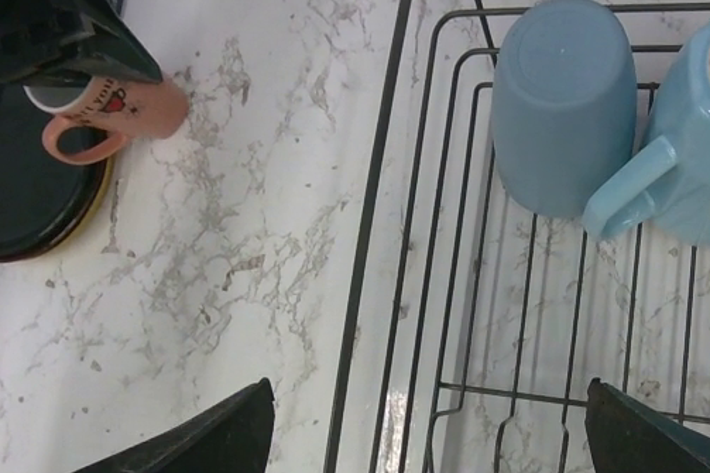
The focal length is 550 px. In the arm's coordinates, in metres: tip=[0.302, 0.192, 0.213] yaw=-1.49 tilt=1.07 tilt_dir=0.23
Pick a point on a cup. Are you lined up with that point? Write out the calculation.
Cup: at (565, 96)
Spot straight below the gripper: (514, 410)
Error right in the picture ≈ 0.040 m
Error up in the picture ≈ 0.124 m
Picture right, in the arm's axes = (cos(yaw), sin(yaw)) = (cos(-1.49), sin(-1.49)) = (0.081, -0.997)
Picture up, in the arm's axes = (-sin(yaw), cos(yaw)) = (0.997, 0.081)
Move = error right × picture right + error up × picture up = 0.040 × (0.081, -0.997) + 0.124 × (0.997, 0.081) = (0.127, -0.030) m
New position = tip + move = (0.302, 0.192) + (0.127, -0.030) = (0.429, 0.162) m
Distance to move = √(0.127² + (-0.030)²) = 0.130 m
Lined up (within 0.02 m)? 0.130 ≥ 0.02, so no
